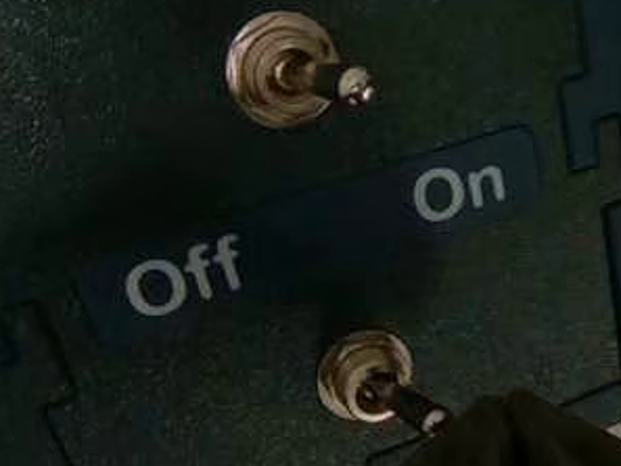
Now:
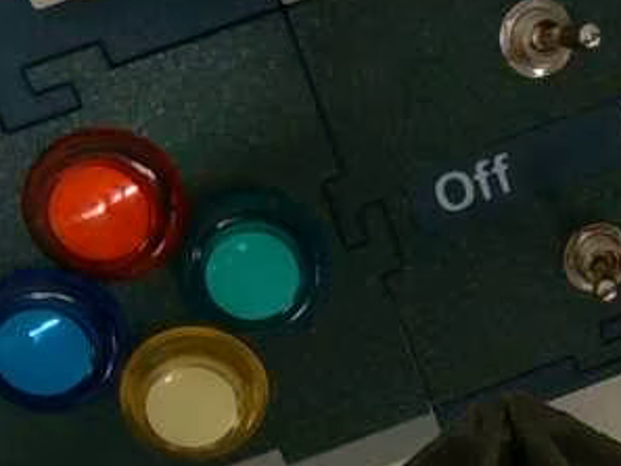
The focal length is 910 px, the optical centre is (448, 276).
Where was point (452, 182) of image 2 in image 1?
[152, 275]
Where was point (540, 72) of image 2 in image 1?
[285, 121]
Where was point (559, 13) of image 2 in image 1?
[317, 38]
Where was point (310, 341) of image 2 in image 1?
out of view
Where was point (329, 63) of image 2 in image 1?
out of view
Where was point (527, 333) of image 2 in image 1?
out of view
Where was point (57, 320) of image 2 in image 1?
out of view
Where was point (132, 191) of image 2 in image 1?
out of view
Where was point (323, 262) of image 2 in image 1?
out of view
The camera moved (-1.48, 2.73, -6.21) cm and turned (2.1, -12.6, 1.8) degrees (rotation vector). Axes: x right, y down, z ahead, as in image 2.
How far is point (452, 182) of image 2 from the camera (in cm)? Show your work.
In image 1: (152, 275)
Lens distortion: small
Corrected for the turn = (152, 275) rotated by (-2.1, 12.6, -1.8) degrees = (362, 314)
Shift in y = 314 − 182 = 132 px
Pixels from centre = 314 − 276 = 38 px
Depth = (focal length × move down − pixels from centre × move ahead) ÷ shift = (910 × 2.73 − 38 × (-6.21)) ÷ 132 = (2484.3 − (-235.98)) ÷ 132 = 2720.28 ÷ 132 = 20.6 cm
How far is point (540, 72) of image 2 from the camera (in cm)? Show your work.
In image 1: (285, 121)
Lens distortion: small
Corrected for the turn = (285, 121) rotated by (-2.1, 12.6, -1.8) degrees = (483, 159)
Shift in y = 159 − 72 = 87 px
Pixels from centre = 159 − 276 = -117 px
Depth = (focal length × move down − pixels from centre × move ahead) ÷ shift = (910 × 2.73 − (-117) × (-6.21)) ÷ 87 = (2484.3 − 726.57) ÷ 87 = 1757.73 ÷ 87 = 20.2 cm
